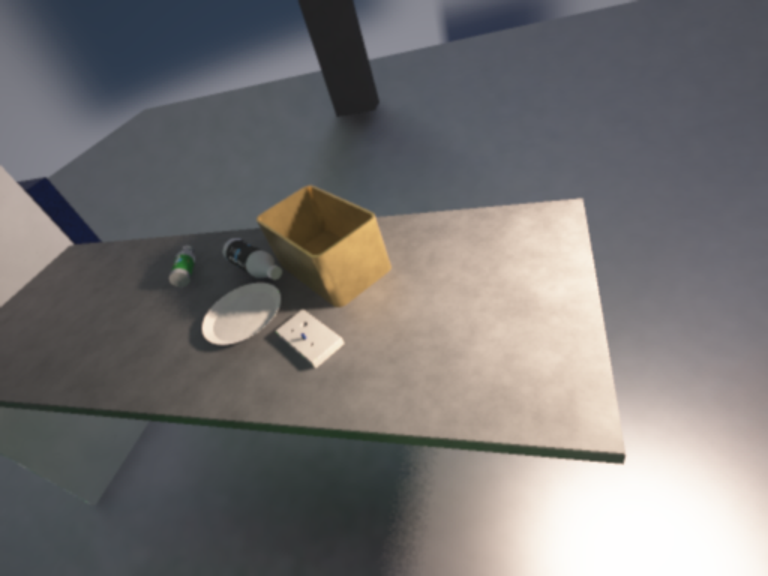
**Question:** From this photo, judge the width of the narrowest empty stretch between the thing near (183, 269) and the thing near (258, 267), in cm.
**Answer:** 10 cm

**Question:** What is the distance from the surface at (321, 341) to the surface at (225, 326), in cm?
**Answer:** 26 cm

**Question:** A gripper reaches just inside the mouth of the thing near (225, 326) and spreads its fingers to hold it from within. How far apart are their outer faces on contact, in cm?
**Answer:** 18 cm

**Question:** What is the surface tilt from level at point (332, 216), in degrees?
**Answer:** 90°

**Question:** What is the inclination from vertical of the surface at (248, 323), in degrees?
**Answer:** 89°

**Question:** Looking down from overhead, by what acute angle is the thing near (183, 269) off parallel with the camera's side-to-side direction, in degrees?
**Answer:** 80°

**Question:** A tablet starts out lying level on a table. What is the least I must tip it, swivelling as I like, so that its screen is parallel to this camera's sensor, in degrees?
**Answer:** 49°

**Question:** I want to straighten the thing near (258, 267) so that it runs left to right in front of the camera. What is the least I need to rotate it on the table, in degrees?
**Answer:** 43°

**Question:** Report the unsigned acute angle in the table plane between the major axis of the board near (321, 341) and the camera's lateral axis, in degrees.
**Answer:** 47°

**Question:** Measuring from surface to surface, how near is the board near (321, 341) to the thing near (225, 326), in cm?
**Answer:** 3 cm

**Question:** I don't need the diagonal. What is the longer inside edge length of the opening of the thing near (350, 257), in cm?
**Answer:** 26 cm

